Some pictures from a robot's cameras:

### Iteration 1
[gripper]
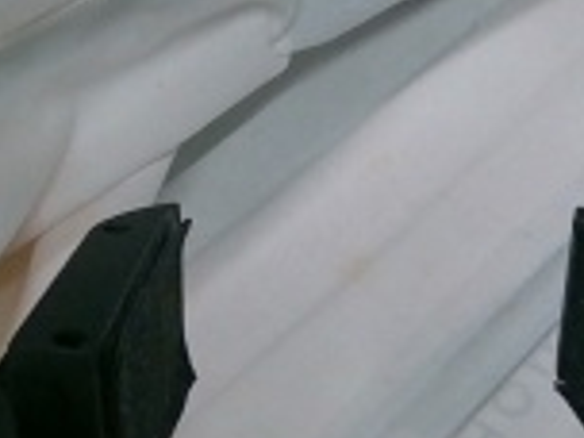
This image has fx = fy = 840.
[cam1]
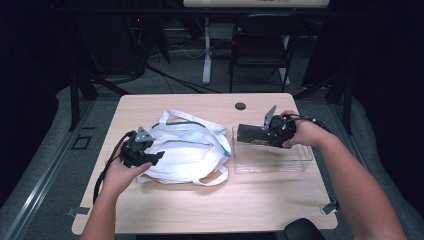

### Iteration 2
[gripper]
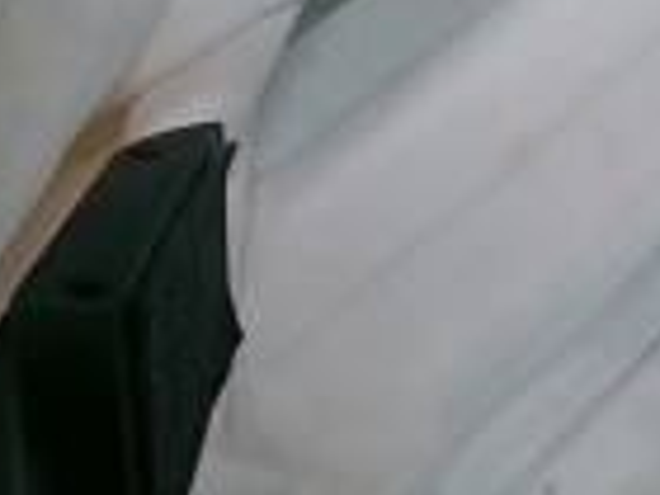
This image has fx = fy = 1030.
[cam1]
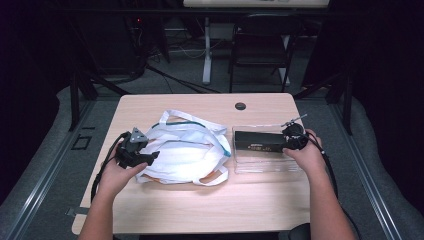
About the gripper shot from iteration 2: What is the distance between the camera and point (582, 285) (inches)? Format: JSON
{"answer_in": 8.3}
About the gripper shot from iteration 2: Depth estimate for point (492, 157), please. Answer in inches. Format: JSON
{"answer_in": 8.9}
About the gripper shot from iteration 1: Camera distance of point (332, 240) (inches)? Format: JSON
{"answer_in": 9.2}
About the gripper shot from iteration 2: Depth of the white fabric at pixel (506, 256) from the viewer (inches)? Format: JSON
{"answer_in": 8.5}
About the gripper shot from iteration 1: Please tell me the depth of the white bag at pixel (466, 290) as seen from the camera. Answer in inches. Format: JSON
{"answer_in": 8.7}
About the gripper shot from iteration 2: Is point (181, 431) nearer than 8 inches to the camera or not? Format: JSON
{"answer": true}
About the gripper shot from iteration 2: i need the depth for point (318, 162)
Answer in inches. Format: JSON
{"answer_in": 9.3}
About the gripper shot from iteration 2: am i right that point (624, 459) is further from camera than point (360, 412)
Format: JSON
{"answer": false}
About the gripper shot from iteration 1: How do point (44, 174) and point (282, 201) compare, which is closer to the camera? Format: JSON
{"answer": "point (44, 174)"}
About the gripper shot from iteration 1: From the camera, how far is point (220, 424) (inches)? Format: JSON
{"answer_in": 8.5}
